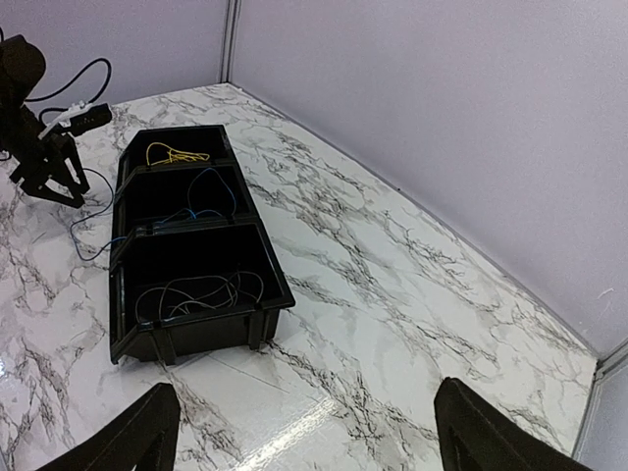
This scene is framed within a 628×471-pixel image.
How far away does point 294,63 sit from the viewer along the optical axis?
2.424 feet

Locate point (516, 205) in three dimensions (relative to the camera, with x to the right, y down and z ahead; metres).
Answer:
(0.349, -0.045, 0.486)

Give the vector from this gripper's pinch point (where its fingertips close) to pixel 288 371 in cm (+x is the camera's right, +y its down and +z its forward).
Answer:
(-1.8, 9.1, 23.6)

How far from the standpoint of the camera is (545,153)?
1.379 feet

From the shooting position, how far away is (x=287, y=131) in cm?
72.3

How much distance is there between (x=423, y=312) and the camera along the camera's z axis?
16.55 inches

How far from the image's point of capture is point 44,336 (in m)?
0.28

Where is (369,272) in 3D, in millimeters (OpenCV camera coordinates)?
(87, 54, 458)

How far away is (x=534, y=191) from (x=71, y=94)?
3.324ft

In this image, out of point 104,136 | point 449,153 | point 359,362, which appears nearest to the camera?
point 359,362

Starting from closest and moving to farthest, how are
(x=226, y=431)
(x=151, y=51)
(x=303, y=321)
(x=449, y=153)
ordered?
(x=226, y=431)
(x=303, y=321)
(x=449, y=153)
(x=151, y=51)

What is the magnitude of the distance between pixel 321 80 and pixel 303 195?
0.31 metres

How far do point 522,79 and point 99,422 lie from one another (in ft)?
2.24

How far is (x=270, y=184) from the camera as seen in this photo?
22.24 inches

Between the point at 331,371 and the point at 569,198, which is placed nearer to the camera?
the point at 331,371

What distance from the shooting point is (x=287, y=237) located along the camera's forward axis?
0.48 m

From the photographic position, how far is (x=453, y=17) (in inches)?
17.35

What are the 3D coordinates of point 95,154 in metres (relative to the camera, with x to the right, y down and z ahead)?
(-0.397, -0.148, 0.544)

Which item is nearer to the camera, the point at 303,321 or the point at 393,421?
the point at 393,421

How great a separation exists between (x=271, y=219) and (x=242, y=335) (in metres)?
0.22

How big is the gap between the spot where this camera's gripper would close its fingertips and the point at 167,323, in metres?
0.20

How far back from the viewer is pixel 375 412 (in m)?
0.31

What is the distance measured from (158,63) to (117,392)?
835 millimetres

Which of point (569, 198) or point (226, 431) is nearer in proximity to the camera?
point (226, 431)

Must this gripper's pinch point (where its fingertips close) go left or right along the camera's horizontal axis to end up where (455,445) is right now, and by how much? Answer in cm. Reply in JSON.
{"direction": "right", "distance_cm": 4.3}

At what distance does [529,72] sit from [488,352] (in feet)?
1.35

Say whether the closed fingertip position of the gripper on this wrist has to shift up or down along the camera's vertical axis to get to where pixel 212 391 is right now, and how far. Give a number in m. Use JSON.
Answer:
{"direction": "down", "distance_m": 0.102}
